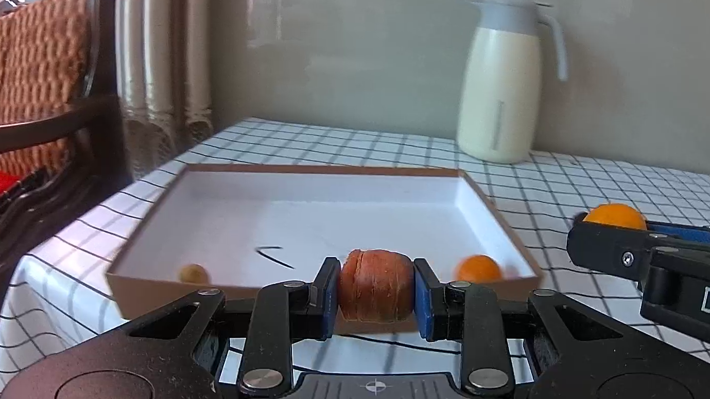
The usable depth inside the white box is 4.0 centimetres.
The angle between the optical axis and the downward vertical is 63 degrees.
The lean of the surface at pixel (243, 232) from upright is 89 degrees.
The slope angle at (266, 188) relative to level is 84 degrees.
